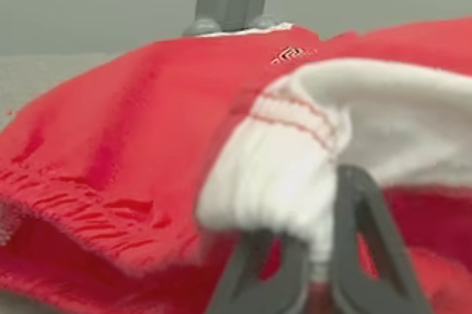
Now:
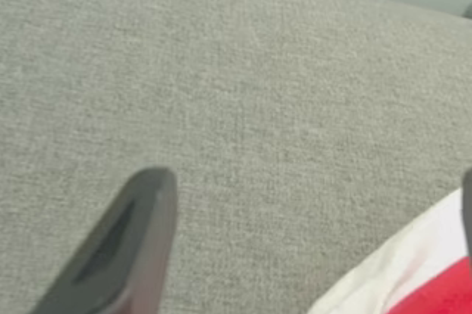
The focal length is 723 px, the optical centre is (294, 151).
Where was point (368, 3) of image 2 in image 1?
[28, 64]
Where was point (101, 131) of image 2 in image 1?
out of view
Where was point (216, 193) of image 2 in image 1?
out of view
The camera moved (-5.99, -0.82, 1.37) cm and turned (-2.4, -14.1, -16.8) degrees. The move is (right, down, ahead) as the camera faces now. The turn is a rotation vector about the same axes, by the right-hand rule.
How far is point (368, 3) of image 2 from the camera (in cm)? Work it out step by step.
Match in image 1: (28, 64)
Lens distortion: small
Without the rotation = (28, 64) rotated by (2.4, 14.1, 16.8) degrees = (252, -6)
Parallax in x = 252 - 368 = -116 px
Pixels from centre = 252 - 294 = -42 px
Depth = (focal length · move right - pixels from centre · move ahead) / parallax = (723 · (-5.99) - (-42) · 1.37) / (-116) = (-4330.77 - (-57.54)) / (-116) = -4273.23 / (-116) = 36.8 cm
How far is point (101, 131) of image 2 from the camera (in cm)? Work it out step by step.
Match in image 1: out of view, so can't triangulate
Depth by eye ≈ 22.8 cm
